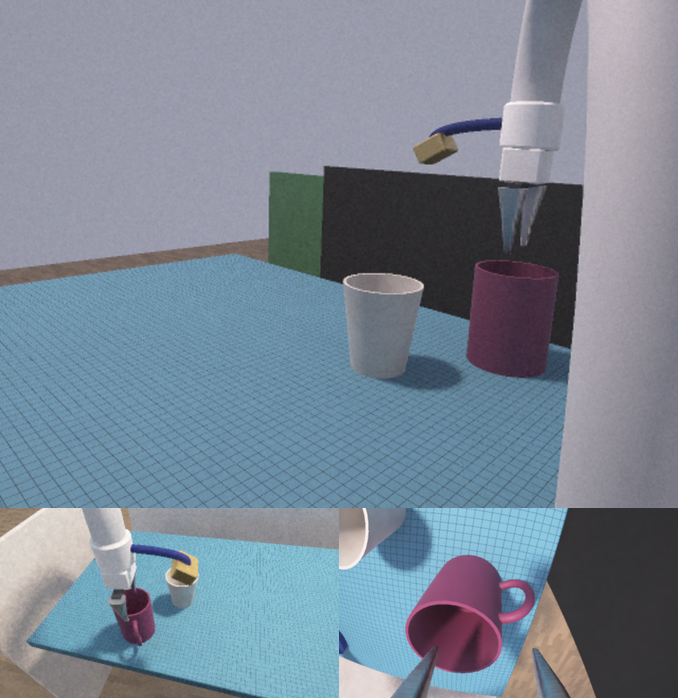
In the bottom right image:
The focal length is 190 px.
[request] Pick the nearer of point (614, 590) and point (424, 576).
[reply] point (424, 576)
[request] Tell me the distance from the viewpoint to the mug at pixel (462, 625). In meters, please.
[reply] 0.245
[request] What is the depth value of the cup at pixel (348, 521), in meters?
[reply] 0.151
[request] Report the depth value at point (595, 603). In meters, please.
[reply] 0.578
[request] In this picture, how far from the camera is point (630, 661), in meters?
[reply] 0.374
